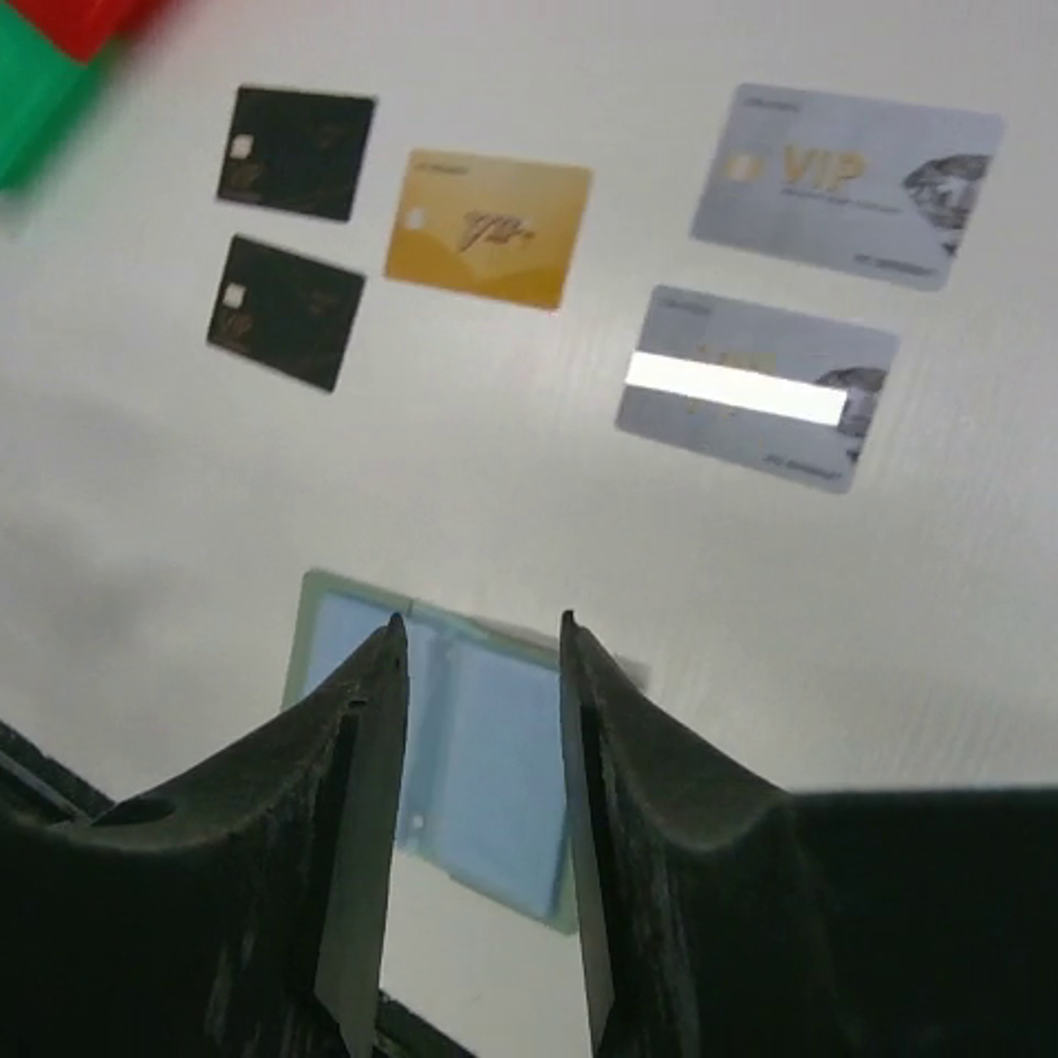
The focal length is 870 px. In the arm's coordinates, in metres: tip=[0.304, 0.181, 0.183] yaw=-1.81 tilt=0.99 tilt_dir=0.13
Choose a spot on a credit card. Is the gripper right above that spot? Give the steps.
Credit card: pixel (759, 386)
Spot straight below the gripper: (734, 599)
Offset right in the picture ≈ 0.010 m
Offset up in the picture ≈ 0.072 m
Picture right, in the arm's axes = (cos(yaw), sin(yaw)) = (cos(-1.81), sin(-1.81)) = (-0.237, -0.972)
Picture up, in the arm's axes = (-sin(yaw), cos(yaw)) = (0.972, -0.237)
Move = offset right × picture right + offset up × picture up = 0.010 × (-0.237, -0.972) + 0.072 × (0.972, -0.237) = (0.068, -0.027) m
Target = tip + move = (0.304, 0.181) + (0.068, -0.027) = (0.372, 0.154) m
Length of the move = √(0.068² + (-0.027)²) = 0.073 m
Lined up (within 0.02 m)? 0.073 ≥ 0.02, so no
